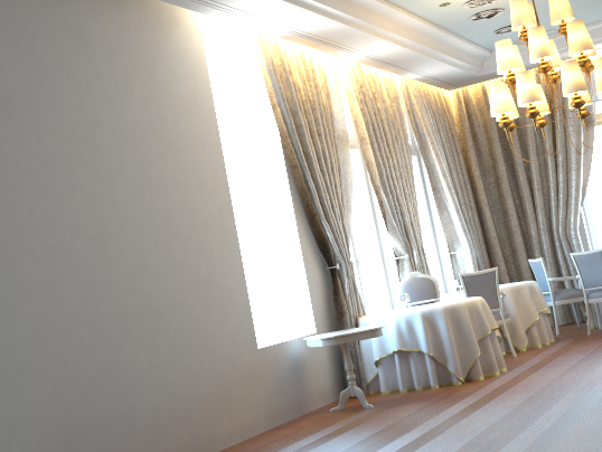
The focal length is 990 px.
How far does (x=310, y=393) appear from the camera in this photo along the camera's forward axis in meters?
10.6

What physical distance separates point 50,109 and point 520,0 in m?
5.89

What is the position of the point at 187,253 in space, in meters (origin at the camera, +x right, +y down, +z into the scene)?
(-1.02, 0.25, 8.91)

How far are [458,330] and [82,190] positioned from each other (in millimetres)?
4881

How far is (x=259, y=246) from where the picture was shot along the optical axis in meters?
11.3

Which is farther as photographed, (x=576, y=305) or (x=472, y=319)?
(x=576, y=305)

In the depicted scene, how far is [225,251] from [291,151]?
197 centimetres

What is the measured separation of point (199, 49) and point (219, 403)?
11.4 ft

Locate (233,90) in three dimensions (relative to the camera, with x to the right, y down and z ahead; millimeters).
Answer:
(-777, -1565, 11358)

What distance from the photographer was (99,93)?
26.7ft

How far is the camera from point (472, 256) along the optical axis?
15.5 meters

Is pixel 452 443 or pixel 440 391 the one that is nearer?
pixel 452 443

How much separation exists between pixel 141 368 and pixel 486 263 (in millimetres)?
9452

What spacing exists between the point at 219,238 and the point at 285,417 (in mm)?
1942

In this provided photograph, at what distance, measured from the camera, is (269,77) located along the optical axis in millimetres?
10896

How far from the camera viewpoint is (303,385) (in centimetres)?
1047

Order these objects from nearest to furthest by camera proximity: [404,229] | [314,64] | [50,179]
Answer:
1. [50,179]
2. [314,64]
3. [404,229]

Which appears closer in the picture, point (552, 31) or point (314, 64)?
point (314, 64)

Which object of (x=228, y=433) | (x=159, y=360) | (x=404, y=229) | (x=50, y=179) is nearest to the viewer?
(x=50, y=179)

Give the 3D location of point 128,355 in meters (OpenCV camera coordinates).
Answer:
(-1.37, 1.03, 7.83)

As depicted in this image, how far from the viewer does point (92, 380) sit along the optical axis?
24.2 feet

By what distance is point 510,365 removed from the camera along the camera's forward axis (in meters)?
11.8

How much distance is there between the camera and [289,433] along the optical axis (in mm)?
9175
